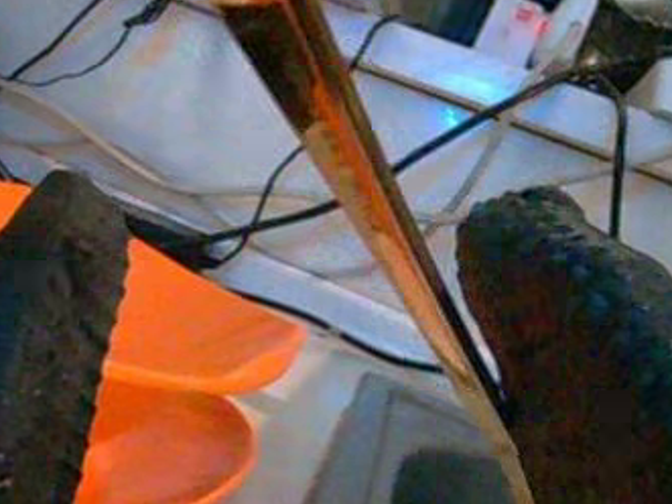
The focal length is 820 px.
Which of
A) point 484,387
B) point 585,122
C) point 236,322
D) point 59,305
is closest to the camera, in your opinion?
point 59,305

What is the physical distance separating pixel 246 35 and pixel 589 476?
0.157 feet

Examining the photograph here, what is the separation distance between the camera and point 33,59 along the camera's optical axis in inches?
25.21

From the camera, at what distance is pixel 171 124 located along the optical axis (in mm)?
629

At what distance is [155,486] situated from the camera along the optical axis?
0.27m

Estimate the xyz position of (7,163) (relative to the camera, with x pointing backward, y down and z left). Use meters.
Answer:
(-0.627, -0.070, 0.264)

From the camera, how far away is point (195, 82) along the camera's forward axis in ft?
2.05

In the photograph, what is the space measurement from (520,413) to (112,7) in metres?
0.62

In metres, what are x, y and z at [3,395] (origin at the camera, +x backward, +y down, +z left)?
(-0.061, 0.011, 0.025)

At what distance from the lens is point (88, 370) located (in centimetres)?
8.2

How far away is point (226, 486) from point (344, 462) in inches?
4.84

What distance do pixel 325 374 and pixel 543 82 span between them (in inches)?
9.74

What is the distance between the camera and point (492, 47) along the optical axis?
0.64 meters

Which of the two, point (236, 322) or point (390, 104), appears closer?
point (236, 322)

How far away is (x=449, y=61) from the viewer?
58.9 centimetres

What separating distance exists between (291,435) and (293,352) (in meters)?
0.13

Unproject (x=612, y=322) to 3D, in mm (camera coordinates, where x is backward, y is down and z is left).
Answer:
(-75, 6, -24)

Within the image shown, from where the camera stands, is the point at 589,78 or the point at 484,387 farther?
the point at 589,78

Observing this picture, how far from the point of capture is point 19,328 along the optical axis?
0.07 meters

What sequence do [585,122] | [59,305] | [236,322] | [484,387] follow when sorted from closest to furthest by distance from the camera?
[59,305]
[484,387]
[236,322]
[585,122]

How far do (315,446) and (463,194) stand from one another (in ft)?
0.82

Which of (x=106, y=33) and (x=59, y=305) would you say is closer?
(x=59, y=305)

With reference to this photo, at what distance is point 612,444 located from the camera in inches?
2.89
